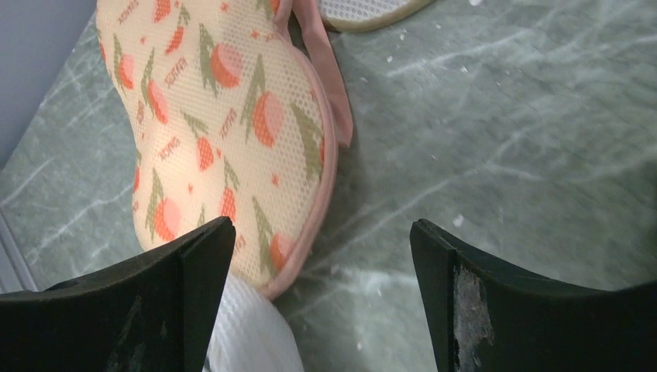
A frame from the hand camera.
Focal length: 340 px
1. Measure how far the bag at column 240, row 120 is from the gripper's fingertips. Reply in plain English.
From the fingertips, the distance to the bag at column 240, row 120 comes to 87 mm.
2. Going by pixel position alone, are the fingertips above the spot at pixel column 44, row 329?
Yes.
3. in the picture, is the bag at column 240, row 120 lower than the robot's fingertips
No.
